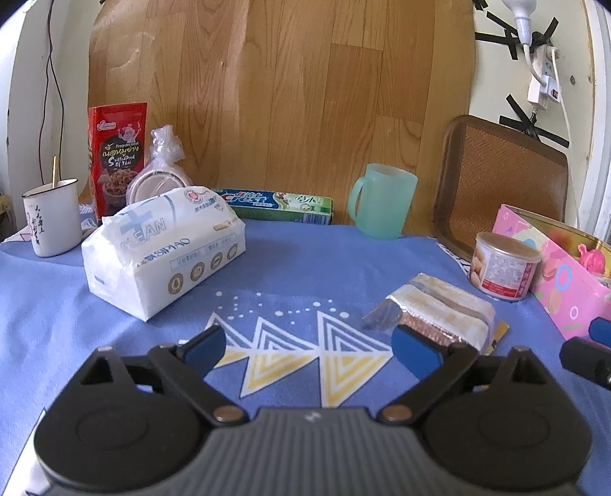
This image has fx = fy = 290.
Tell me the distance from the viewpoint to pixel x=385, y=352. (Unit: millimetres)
188 millimetres
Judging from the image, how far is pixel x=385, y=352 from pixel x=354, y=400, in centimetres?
4.9 centimetres
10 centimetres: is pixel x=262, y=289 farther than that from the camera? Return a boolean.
true
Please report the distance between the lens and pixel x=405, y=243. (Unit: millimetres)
392 millimetres
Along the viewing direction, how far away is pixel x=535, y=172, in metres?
0.426 metres
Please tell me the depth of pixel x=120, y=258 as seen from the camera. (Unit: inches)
6.6 inches
